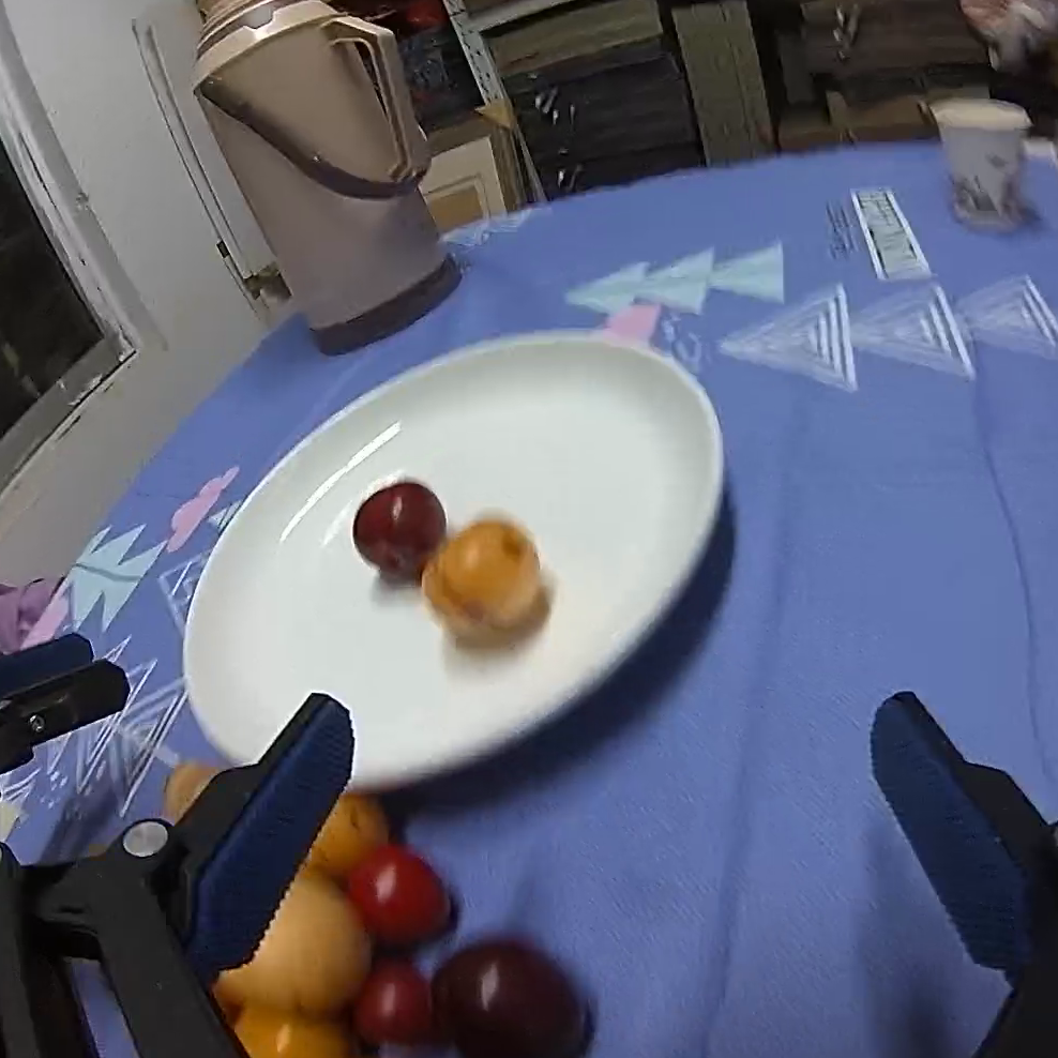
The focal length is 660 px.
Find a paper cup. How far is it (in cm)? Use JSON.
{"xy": [982, 159], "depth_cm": 34.8}
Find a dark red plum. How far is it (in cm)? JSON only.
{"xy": [398, 527], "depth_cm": 26.1}
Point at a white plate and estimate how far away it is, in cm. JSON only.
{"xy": [620, 417], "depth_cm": 30.8}
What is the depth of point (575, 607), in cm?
24.3
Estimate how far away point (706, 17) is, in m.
1.05
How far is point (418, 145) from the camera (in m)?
0.49
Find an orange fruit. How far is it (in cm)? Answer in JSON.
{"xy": [482, 578], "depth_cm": 21.2}
